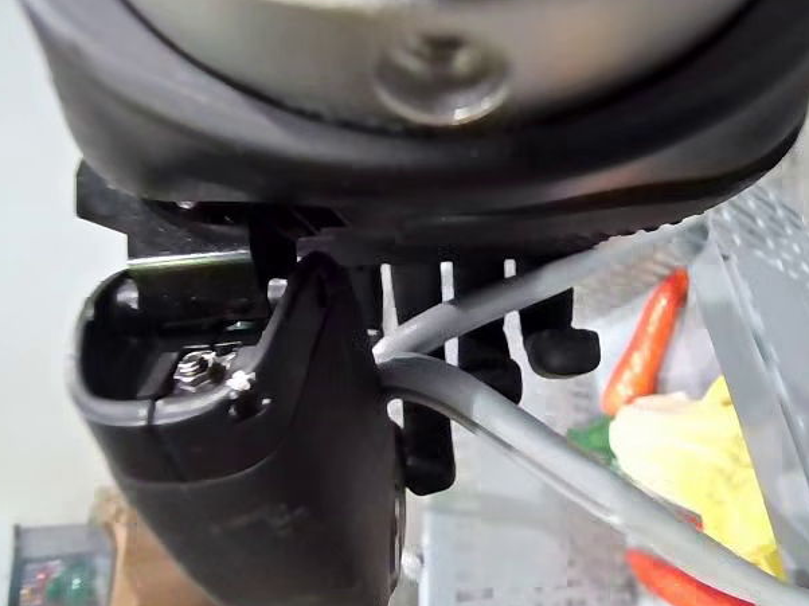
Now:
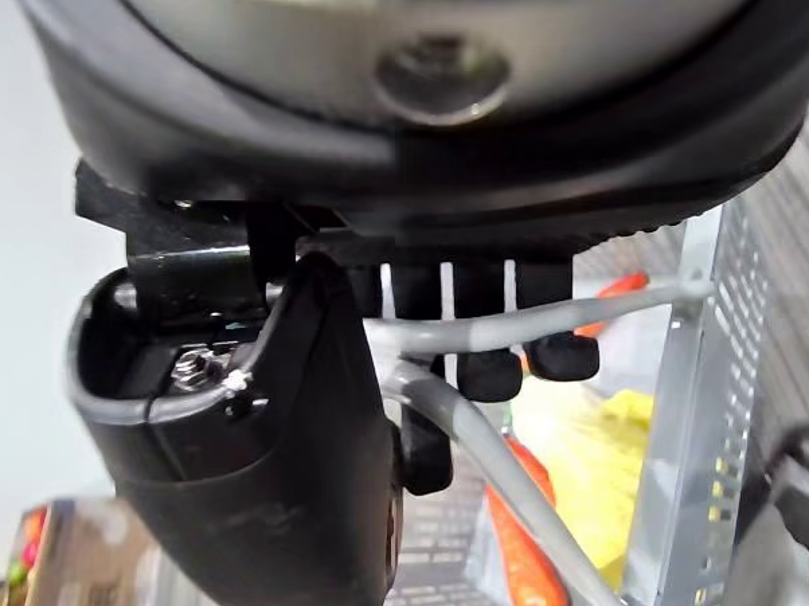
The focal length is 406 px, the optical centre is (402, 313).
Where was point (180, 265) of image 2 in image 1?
moved
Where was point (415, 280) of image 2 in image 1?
moved
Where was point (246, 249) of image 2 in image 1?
moved
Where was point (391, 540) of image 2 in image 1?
on the gripper
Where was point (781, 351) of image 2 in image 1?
out of view
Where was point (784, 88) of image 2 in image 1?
on the gripper
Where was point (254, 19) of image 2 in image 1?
on the gripper
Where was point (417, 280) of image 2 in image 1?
moved
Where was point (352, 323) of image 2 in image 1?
on the gripper
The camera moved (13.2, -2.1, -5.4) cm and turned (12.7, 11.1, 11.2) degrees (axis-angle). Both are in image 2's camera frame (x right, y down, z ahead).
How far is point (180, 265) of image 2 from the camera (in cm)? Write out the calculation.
Same point in image 1: it moved, so can't triangulate
Depth ≈ 6.1 cm
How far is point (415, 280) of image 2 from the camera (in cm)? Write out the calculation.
Same point in image 1: it moved, so can't triangulate
Depth ≈ 12.3 cm
